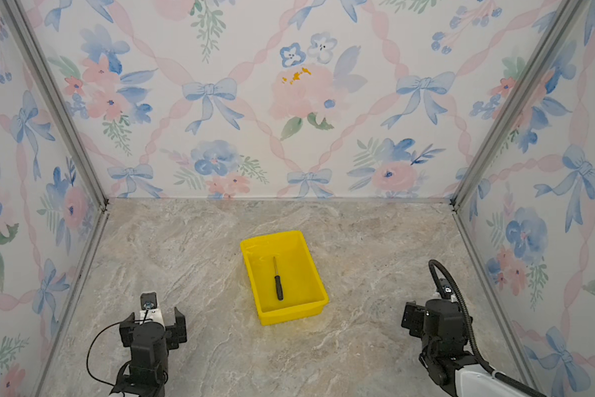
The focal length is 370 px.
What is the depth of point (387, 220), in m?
1.180
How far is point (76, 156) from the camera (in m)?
1.079
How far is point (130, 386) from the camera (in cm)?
66.6
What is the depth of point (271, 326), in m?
0.946
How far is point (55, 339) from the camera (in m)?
0.981
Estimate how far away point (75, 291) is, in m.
1.072
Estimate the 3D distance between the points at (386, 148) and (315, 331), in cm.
58.2
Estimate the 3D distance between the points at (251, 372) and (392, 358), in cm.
34.2
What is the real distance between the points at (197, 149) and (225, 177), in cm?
13.4
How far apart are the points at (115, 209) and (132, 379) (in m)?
0.676
